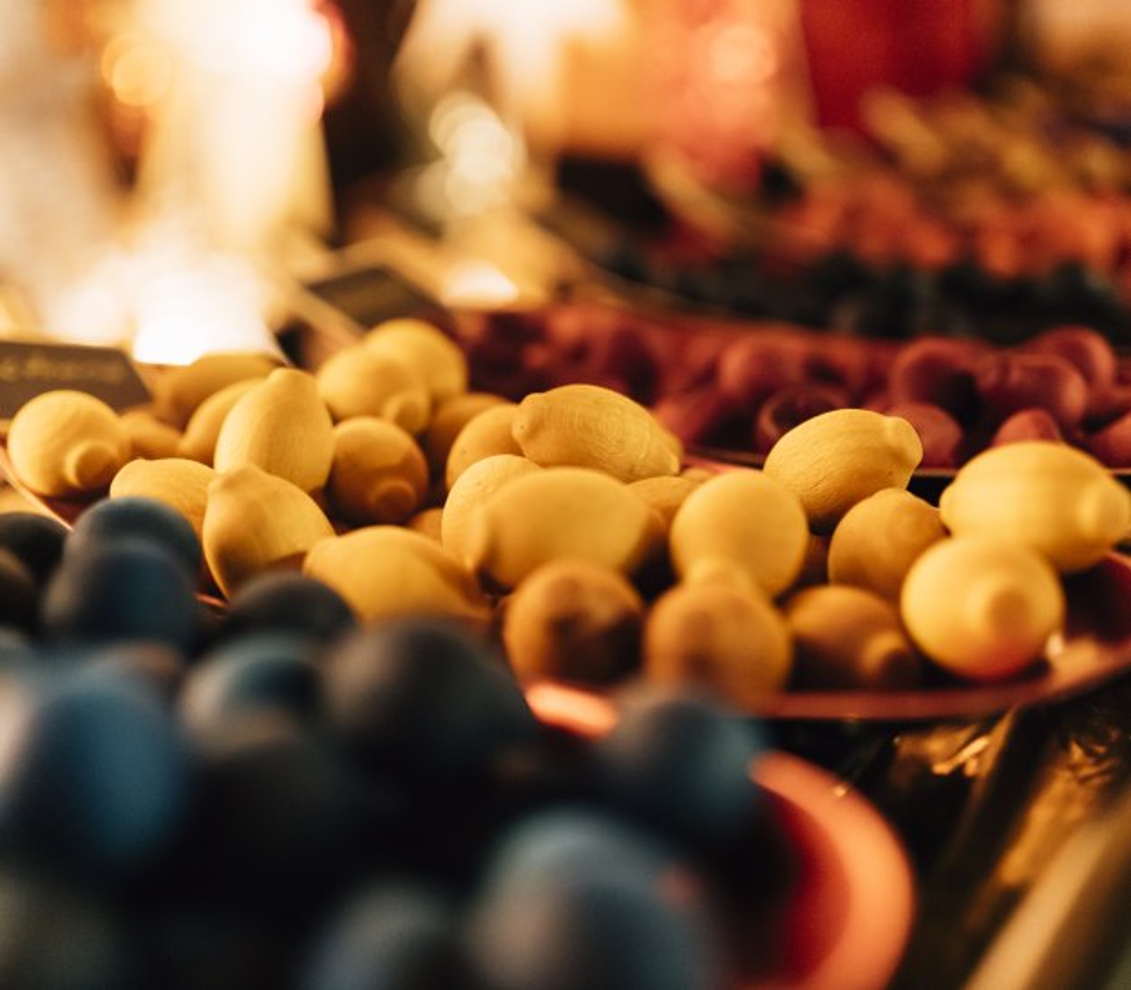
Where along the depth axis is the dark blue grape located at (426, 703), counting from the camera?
Somewhere near 29.0 centimetres.
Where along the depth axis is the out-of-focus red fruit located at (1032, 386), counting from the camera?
Somewhere near 47.1 centimetres.
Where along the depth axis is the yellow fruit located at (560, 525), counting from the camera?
Somewhere near 36.6 centimetres.
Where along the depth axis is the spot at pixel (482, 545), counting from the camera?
Somewhere near 36.9 centimetres.
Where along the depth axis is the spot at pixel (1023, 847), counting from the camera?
Somewhere near 35.1 centimetres.
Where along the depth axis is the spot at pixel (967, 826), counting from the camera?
Somewhere near 35.6 centimetres.
